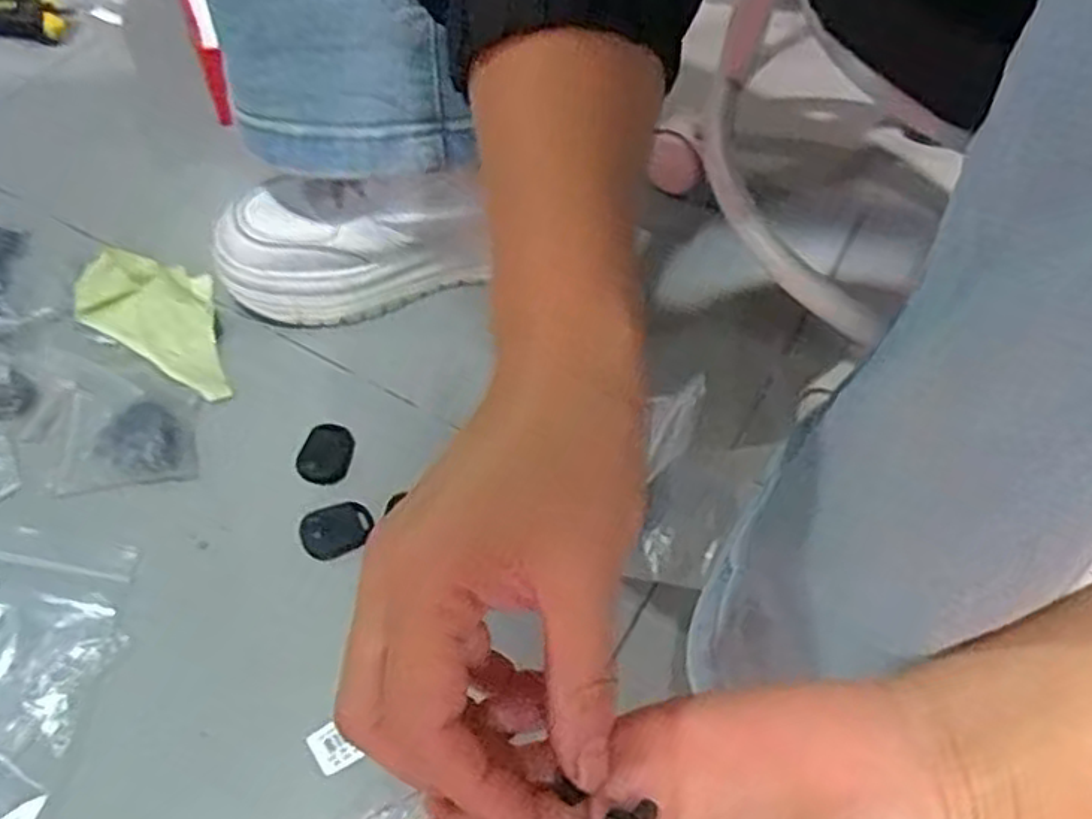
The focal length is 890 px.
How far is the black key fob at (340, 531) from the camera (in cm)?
49.5
